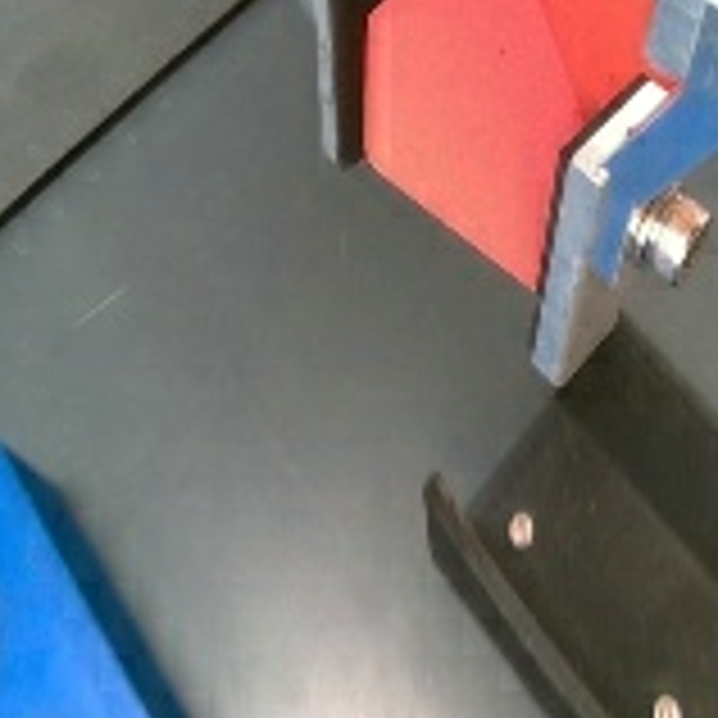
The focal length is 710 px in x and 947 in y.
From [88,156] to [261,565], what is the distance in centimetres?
20.1

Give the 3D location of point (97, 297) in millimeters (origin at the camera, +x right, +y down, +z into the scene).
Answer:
(-130, -23, 366)

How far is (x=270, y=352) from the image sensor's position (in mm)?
344

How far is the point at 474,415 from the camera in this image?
320mm

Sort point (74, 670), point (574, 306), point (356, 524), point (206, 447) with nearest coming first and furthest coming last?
point (574, 306) < point (74, 670) < point (356, 524) < point (206, 447)

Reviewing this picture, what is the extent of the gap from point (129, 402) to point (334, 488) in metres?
0.10

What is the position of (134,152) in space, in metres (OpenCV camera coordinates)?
(-0.121, -0.084, 0.394)

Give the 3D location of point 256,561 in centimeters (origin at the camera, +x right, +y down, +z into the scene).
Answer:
(-4.4, 6.6, 31.1)

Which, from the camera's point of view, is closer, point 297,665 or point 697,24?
point 697,24

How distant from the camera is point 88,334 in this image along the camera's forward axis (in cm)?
36.0

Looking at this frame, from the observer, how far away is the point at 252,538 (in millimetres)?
315

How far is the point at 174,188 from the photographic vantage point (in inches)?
15.07

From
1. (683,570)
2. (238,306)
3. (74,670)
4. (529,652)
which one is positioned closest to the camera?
(529,652)

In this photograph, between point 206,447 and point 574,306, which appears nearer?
point 574,306

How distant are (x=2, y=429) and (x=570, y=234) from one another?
0.32m

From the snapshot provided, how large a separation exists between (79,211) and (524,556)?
0.867ft

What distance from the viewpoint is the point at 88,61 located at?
1.265ft

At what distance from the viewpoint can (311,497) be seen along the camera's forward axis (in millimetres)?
317

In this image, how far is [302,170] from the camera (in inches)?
14.82

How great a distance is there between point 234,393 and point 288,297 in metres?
0.04

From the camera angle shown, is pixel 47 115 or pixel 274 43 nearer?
pixel 47 115

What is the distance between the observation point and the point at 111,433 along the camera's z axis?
13.40 inches

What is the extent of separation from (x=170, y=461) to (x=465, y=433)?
135 millimetres
